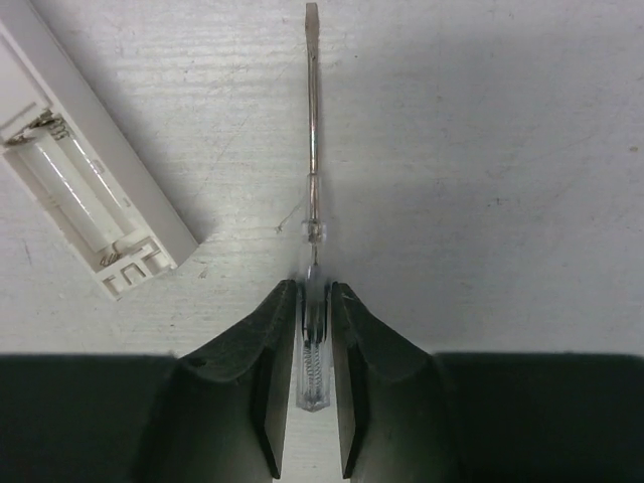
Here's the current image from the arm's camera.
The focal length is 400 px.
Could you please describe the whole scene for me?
A dark two-fingered gripper is positioned around the clear handle of a thin screwdriver, which points away over a pale, lightly scratched surface. To the left is part of a white plastic device with an open, empty battery compartment showing metal spring contacts.
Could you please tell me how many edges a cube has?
Twelve edges.
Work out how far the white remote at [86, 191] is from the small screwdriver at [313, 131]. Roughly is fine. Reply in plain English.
3 inches or so.
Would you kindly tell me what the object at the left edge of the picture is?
It is a white plastic device, possibly a remote control, with its battery compartment open and empty.
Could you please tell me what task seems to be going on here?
The gripper seems to be picking up or putting down a screwdriver.
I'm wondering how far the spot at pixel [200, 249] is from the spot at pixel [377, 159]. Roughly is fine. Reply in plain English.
Best guess: 3 inches.
